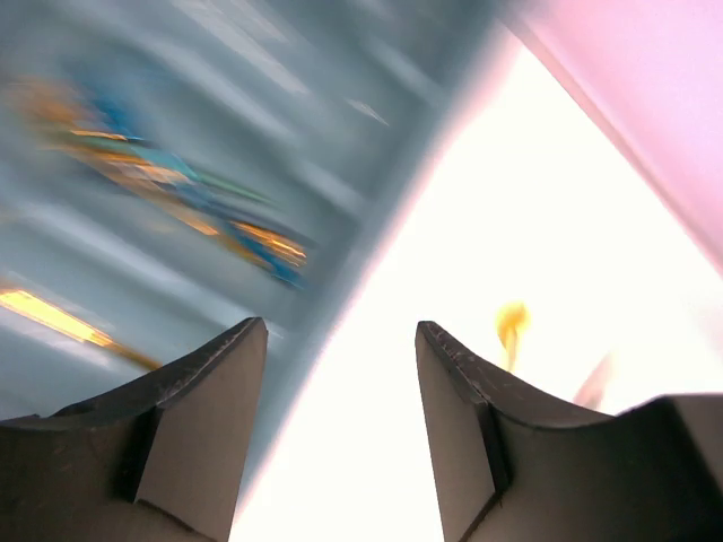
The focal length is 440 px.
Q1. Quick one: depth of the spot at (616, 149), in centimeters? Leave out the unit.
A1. 56.2

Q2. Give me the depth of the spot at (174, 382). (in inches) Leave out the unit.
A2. 3.5

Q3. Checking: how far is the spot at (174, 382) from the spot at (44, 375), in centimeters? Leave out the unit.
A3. 27.7

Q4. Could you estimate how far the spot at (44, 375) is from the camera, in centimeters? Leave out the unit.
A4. 29.8

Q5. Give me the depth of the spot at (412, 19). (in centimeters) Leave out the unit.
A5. 39.7

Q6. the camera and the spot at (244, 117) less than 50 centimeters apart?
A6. Yes.

